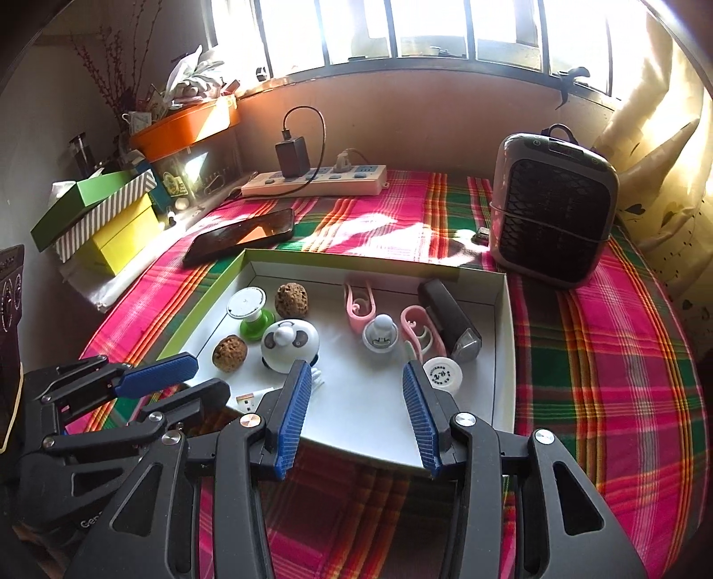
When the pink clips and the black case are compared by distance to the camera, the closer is the black case.
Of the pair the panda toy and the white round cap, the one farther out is the panda toy.
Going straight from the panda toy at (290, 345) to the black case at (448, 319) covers 110 millimetres.
